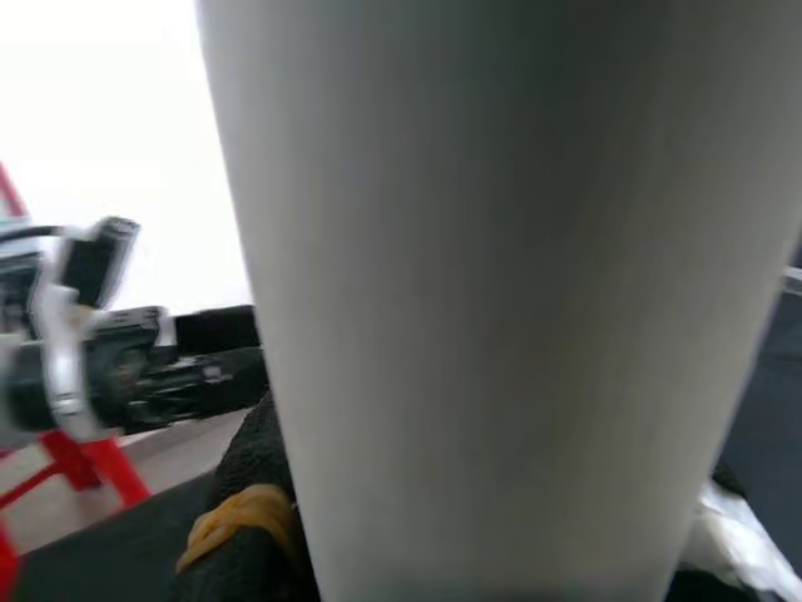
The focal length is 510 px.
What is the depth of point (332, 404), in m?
0.054
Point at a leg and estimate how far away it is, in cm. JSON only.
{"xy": [501, 290], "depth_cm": 4.5}
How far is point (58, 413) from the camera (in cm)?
24.0
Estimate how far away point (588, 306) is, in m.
0.045
